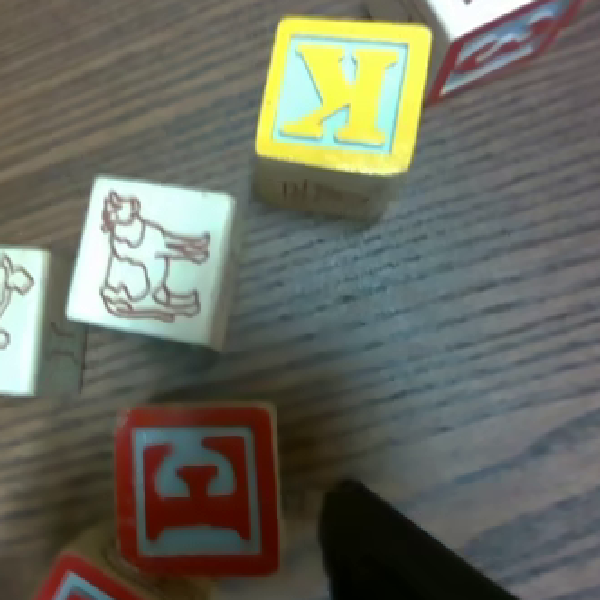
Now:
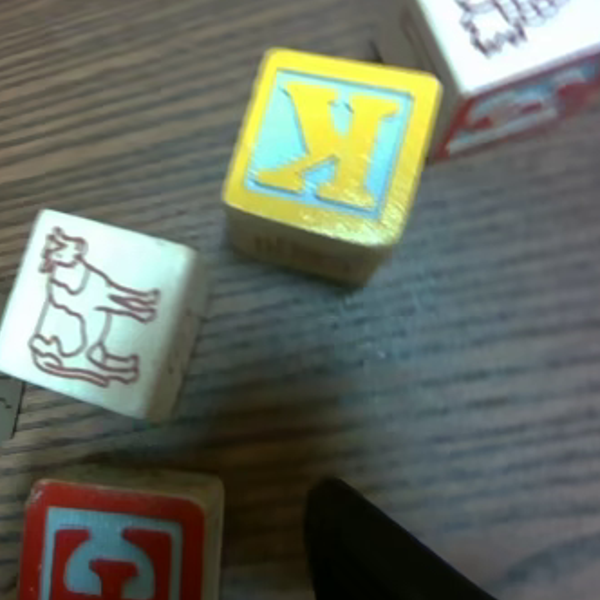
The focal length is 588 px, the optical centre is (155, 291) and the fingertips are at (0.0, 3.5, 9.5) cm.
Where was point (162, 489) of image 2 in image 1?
[230, 402]
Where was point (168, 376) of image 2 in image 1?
[221, 312]
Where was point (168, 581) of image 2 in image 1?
[246, 475]
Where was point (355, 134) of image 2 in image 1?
[362, 83]
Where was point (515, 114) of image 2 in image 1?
[497, 54]
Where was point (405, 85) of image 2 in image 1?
[401, 37]
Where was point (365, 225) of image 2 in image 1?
[381, 159]
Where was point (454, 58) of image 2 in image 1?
[440, 9]
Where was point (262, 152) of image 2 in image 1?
[285, 107]
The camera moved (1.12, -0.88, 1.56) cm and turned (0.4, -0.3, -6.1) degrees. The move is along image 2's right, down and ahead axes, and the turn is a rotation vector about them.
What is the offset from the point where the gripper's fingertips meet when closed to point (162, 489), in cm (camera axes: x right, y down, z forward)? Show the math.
In image 1: (230, 402)
Lens distortion: small
With the camera's turn undone = (230, 402) rotated by (-0.4, 0.3, 6.1) degrees = (221, 414)
Shift in y = 414 - 489 = -75 px
Pixels from centre = 414 - 291 = 123 px
Depth = (focal length * move down - pixels from centre * move ahead) / shift = (588 * (-0.88) - 123 * 1.56) / (-75) = (-517.44 - 191.88) / (-75) = -709.32 / (-75) = 9.5 cm
Right of the camera = (x - centre x) * depth / focal length = (162 - 155) * 9.5 / 588 = 0.1 cm
Down from the camera = (y - centre y) * depth / focal length = (489 - 291) * 9.5 / 588 = 3.2 cm
From the fingertips = (right, down, depth) - fingertips = (0.1, 3.2, 9.5) - (0.0, 3.5, 9.5) = (0.1, -0.3, 0.0) cm
Between the fingers? yes
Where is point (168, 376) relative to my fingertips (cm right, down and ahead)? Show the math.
In image 1: (221, 312)
Lens distortion: small
With the camera's turn undone = (221, 312) rotated by (-0.4, 0.3, 6.1) degrees = (221, 323)
Shift in x = 221 - 168 = 53 px
Pixels from centre = 221 - 155 = 66 px
Depth = (focal length * move right - pixels from centre * move ahead) / shift = (588 * 1.12 - 66 * 1.56) / 53 = (658.56 - 102.96) / 53 = 555.6 / 53 = 10.5 cm
Right of the camera = (x - centre x) * depth / focal length = (168 - 155) * 10.5 / 588 = 0.2 cm
Down from the camera = (y - centre y) * depth / focal length = (376 - 291) * 10.5 / 588 = 1.5 cm
From the fingertips = (right, down, depth) - fingertips = (0.2, 1.5, 10.5) - (0.0, 3.5, 9.5) = (0.2, -2.0, 1.0) cm
Between the fingers? no
